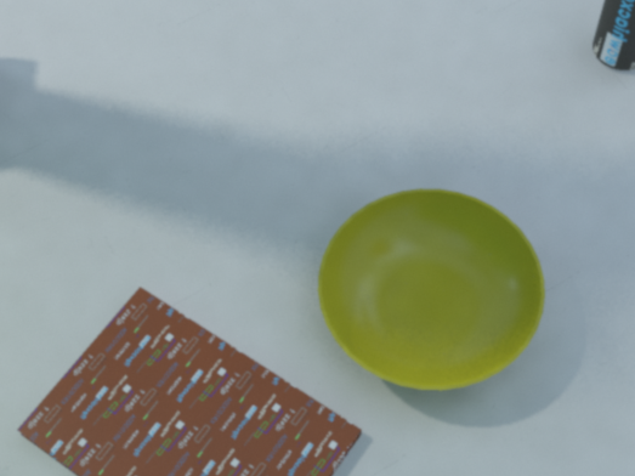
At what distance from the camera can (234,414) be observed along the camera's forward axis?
0.85 m

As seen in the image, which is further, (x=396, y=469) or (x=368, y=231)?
(x=368, y=231)

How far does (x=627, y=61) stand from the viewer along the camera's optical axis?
1.00 m

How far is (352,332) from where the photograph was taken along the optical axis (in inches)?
34.48

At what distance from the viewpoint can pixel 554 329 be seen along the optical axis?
88.9cm

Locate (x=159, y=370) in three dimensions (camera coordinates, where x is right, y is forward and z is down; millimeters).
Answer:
(-123, 871, 104)

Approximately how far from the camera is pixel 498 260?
904 mm

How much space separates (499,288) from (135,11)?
446 millimetres

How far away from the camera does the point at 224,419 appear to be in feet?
2.79

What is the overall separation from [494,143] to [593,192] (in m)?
0.10

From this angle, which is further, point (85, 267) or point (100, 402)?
point (85, 267)

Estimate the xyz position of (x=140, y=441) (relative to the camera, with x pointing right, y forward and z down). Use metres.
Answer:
(-0.134, 0.842, 0.154)

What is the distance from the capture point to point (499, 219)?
2.945ft

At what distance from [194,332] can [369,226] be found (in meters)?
0.17

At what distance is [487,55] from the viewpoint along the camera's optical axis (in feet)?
3.37

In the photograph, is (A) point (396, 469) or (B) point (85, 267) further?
(B) point (85, 267)

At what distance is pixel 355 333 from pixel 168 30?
367mm

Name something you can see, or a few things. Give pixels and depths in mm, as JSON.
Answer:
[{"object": "bowl", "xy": [431, 289], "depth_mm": 906}, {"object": "book", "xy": [188, 428], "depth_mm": 846}]
